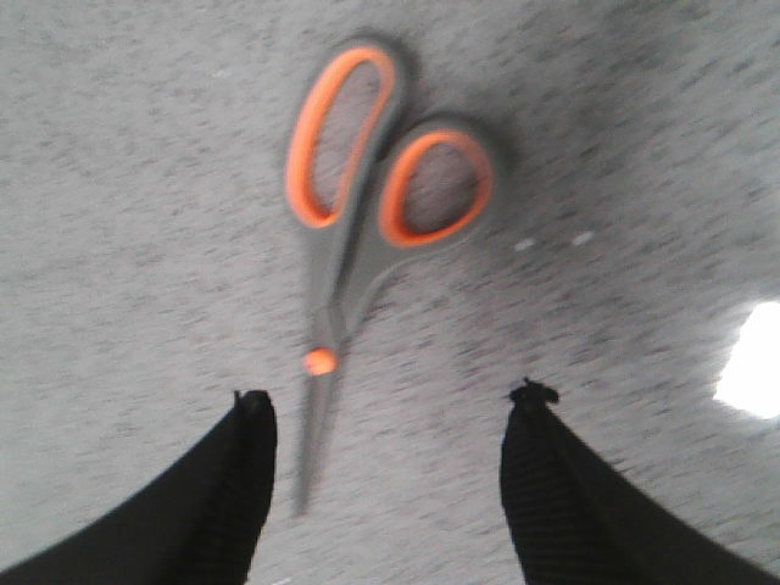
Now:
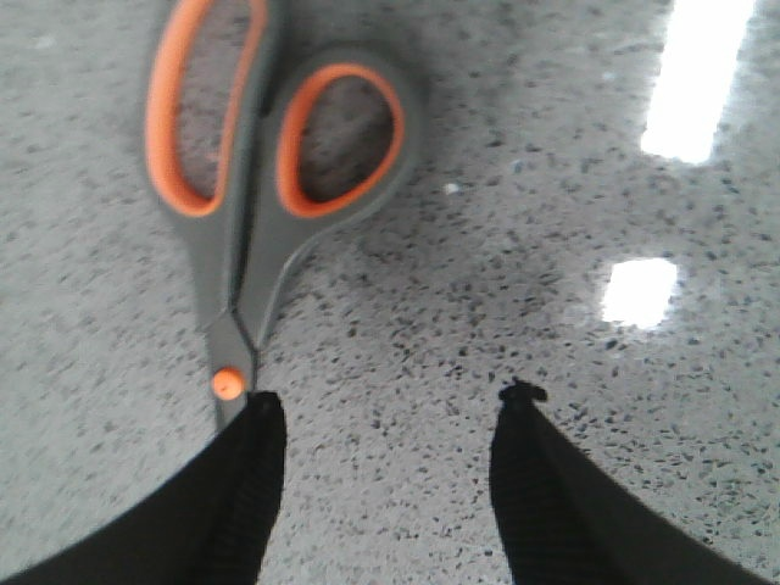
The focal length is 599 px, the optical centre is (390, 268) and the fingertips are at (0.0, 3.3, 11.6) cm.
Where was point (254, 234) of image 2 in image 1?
[356, 250]
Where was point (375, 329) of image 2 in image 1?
[446, 346]
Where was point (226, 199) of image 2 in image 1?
[338, 218]
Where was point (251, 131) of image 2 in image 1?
[368, 169]
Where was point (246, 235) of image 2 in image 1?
[350, 249]
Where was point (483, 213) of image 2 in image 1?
[549, 270]
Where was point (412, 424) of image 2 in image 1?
[466, 432]
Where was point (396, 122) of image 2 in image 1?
[481, 184]
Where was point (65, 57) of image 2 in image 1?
[238, 87]
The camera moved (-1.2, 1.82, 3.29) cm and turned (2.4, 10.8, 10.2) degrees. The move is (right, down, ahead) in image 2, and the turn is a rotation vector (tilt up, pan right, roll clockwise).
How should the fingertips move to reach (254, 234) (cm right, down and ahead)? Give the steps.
In image 1: (356, 250)
Lens distortion: small
With the camera's turn undone = (356, 250) rotated by (-2.4, -10.8, -10.2) degrees = (240, 292)
Parallax in y = 292 - 234 = 58 px
Pixels from centre = 292 - 268 = 24 px
Depth = (focal length * move down - pixels from centre * move ahead) / parallax = (599 * 1.82 - 24 * 3.29) / 58 = (1090.18 - 78.96) / 58 = 1011.22 / 58 = 17.4 cm
Right of the camera = (x - centre x) * depth / focal length = (254 - 390) * 17.4 / 599 = -4.0 cm
Down from the camera = (y - centre y) * depth / focal length = (234 - 268) * 17.4 / 599 = -1.0 cm
From the fingertips = (right, down, depth) - fingertips = (-4.0, -1.0, 17.4) - (0.0, 3.3, 11.6) = (-4.0, -4.3, 5.8) cm
Is that point where the fingertips would close? no
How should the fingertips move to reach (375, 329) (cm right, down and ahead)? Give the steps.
In image 1: (446, 346)
Lens distortion: small
With the camera's turn undone = (446, 346) rotated by (-2.4, -10.8, -10.2) degrees = (349, 370)
Parallax in y = 370 - 329 = 41 px
Pixels from centre = 370 - 268 = 102 px
Depth = (focal length * move down - pixels from centre * move ahead) / parallax = (599 * 1.82 - 102 * 3.29) / 41 = (1090.18 - 335.58) / 41 = 754.6 / 41 = 18.4 cm
Right of the camera = (x - centre x) * depth / focal length = (375 - 390) * 18.4 / 599 = -0.5 cm
Down from the camera = (y - centre y) * depth / focal length = (329 - 268) * 18.4 / 599 = 1.9 cm
From the fingertips = (right, down, depth) - fingertips = (-0.5, 1.9, 18.4) - (0.0, 3.3, 11.6) = (-0.5, -1.4, 6.8) cm
Is that point where the fingertips would close? no
